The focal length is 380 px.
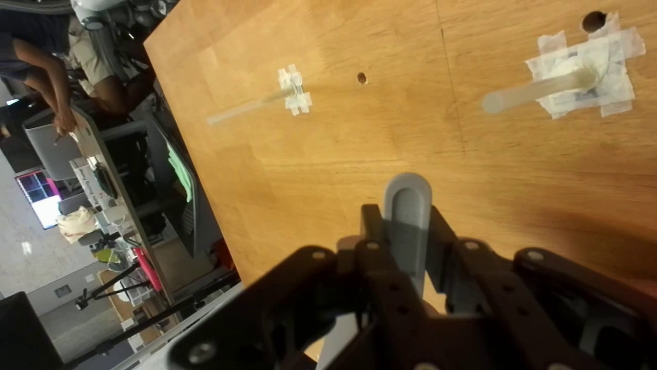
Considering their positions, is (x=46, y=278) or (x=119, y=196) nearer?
(x=119, y=196)

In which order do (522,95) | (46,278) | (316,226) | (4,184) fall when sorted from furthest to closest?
(46,278)
(4,184)
(316,226)
(522,95)

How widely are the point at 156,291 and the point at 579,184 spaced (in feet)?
8.772

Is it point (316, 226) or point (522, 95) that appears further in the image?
point (316, 226)

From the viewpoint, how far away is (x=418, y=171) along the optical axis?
0.296 m

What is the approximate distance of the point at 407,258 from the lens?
15.2 cm

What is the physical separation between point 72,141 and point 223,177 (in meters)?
2.749

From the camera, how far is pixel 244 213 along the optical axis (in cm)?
63.5

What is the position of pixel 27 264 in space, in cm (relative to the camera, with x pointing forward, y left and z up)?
(427.4, 343.2, -87.5)

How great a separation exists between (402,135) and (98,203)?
2.678 meters

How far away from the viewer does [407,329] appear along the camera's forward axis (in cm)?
8.1

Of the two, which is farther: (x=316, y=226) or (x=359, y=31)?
(x=316, y=226)

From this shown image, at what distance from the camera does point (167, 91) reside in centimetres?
68.1

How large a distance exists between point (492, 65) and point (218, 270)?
322.2 centimetres

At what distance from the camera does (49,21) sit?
6.800 feet

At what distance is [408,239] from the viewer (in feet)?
0.498

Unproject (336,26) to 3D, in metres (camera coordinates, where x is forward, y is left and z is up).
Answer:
(0.298, -0.005, 0.127)

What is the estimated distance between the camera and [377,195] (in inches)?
13.61

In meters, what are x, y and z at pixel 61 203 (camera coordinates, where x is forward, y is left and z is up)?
(2.982, 2.123, -0.131)

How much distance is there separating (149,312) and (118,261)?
0.437 metres

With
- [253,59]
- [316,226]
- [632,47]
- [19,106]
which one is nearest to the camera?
[632,47]

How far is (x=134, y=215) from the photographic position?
2049mm

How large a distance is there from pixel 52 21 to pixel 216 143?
217.4cm
